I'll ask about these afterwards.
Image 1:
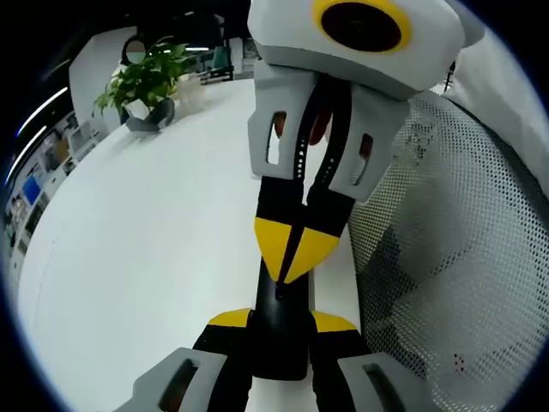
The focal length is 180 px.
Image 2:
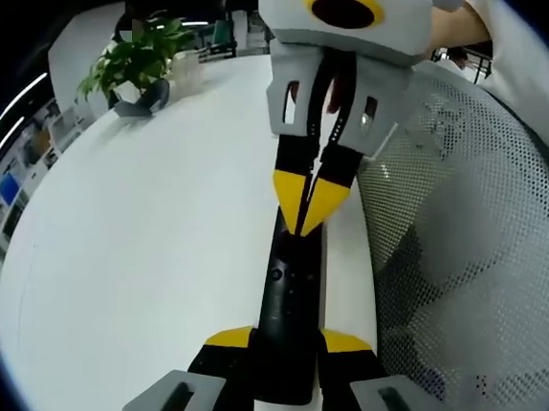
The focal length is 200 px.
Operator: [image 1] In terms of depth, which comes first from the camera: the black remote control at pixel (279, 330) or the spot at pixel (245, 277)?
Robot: black remote control at pixel (279, 330)
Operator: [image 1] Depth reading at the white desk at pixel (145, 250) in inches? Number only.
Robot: 6.3
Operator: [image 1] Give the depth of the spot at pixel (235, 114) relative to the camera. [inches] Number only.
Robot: 16.8
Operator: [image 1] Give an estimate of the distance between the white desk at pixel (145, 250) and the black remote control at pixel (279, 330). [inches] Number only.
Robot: 6.6
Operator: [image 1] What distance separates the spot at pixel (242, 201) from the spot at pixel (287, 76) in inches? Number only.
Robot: 6.0
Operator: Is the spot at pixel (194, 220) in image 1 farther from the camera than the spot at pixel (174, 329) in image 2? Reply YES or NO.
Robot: YES
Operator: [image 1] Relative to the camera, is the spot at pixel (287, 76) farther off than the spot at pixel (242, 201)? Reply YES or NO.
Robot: NO
